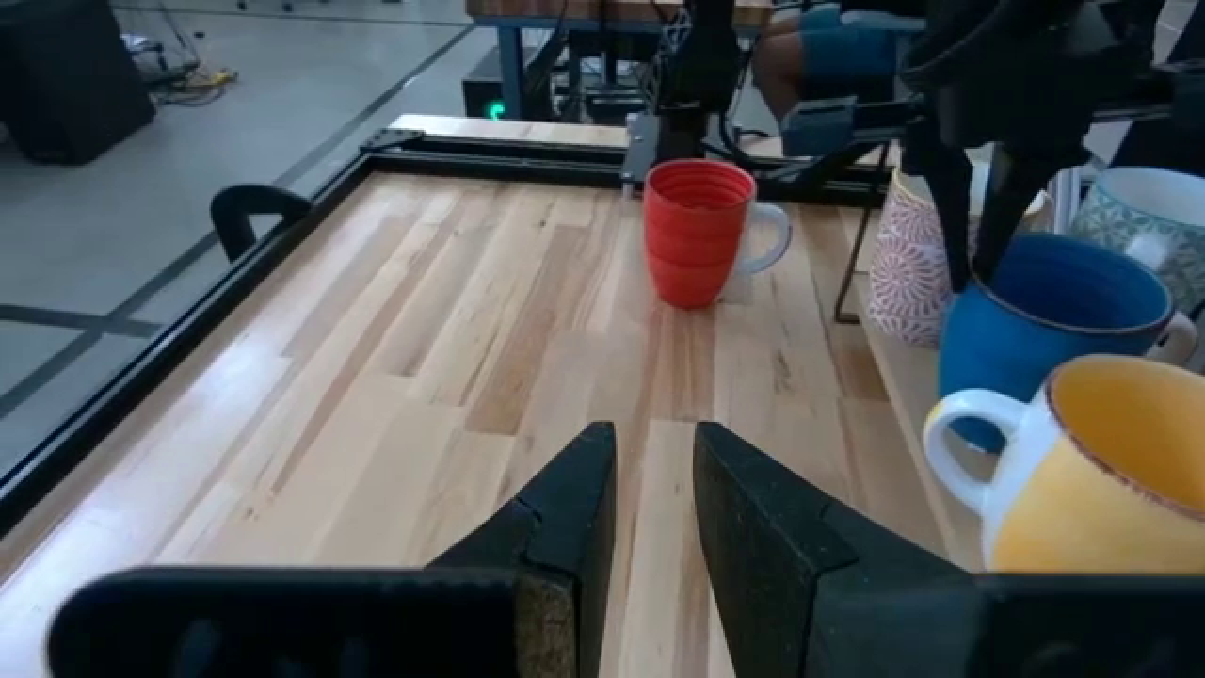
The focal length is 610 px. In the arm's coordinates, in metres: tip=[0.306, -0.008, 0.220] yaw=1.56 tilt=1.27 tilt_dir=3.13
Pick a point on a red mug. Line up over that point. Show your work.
Red mug: pixel (697, 230)
Going straight down, the gripper lands: below the picture
Offset right in the picture ~ 0.057 m
Offset up in the picture ~ 0.342 m
Picture right, in the arm's axes = (cos(yaw), sin(yaw)) = (cos(1.56), sin(1.56)) = (0.011, 1.000)
Picture up, in the arm's axes = (-sin(yaw), cos(yaw)) = (-1.000, 0.011)
Move = offset right * picture right + offset up * picture up = 0.057 * (0.011, 1.000) + 0.342 * (-1.000, 0.011) = (-0.341, 0.061) m
Target = tip + move = (0.306, -0.008) + (-0.341, 0.061) = (-0.035, 0.053) m
Distance to move = sqrt((-0.341)**2 + 0.061**2) = 0.346 m
Lined up to begin with (within 0.02 m)? 0.346 >= 0.02, so no
